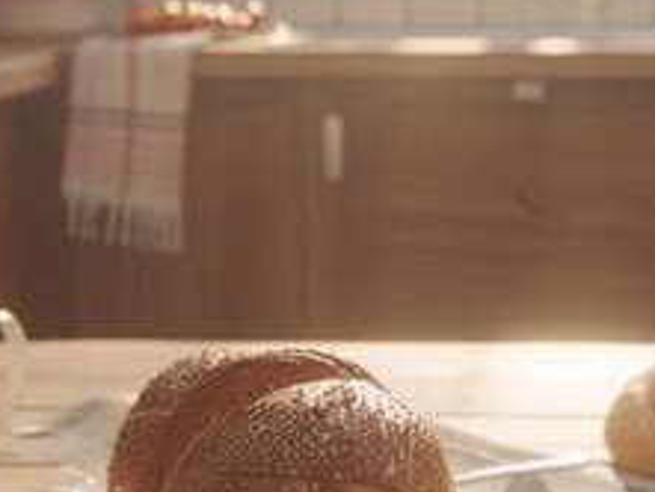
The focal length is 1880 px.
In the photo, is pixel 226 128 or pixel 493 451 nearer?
pixel 493 451

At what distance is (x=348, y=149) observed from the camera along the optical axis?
11.0 feet

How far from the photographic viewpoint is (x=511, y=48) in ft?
10.7

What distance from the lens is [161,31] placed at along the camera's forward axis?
139 inches

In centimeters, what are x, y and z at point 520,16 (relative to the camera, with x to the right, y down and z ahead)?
(41, -49, 402)

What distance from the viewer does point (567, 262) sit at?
331 centimetres

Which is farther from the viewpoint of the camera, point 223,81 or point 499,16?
point 499,16

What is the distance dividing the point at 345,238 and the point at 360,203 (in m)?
0.07

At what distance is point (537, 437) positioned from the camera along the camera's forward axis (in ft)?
3.56

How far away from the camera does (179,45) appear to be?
10.9ft

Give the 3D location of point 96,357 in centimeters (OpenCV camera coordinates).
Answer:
(-16, 8, 133)

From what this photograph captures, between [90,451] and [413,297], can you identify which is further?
[413,297]

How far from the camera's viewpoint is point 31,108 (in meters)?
3.49

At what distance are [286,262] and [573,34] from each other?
970mm

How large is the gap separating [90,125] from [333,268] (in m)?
0.50

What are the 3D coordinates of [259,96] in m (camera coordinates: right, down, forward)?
(-0.12, -0.27, 3.36)

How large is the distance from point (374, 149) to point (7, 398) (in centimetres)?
239

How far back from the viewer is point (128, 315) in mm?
3462

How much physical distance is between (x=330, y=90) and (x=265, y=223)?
27 centimetres

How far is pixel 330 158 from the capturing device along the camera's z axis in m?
3.34

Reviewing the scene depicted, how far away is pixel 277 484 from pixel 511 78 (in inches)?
101

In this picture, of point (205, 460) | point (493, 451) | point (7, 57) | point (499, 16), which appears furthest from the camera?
point (499, 16)

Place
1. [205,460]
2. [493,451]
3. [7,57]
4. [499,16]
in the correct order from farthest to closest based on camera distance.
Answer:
[499,16] > [7,57] > [493,451] > [205,460]
